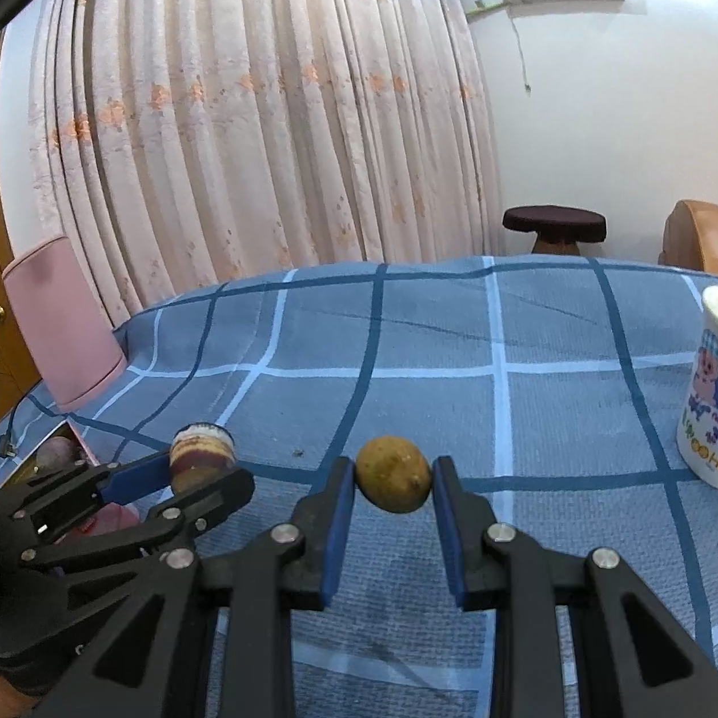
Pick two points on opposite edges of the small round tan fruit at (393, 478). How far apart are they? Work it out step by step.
Actual size ≈ 2.6 cm
Opposite edges: (393, 436), (393, 512)
Apparent size = 512 - 436 = 76 px
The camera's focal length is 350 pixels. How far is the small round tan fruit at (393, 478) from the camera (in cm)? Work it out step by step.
Depth = focal length × actual size / apparent size = 350 × 2.6 / 76 = 12.0 cm
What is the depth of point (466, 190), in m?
1.87
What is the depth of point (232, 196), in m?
1.02
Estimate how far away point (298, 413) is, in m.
0.26
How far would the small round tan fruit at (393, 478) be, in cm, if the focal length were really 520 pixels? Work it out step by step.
Depth = focal length × actual size / apparent size = 520 × 2.6 / 76 = 17.8 cm
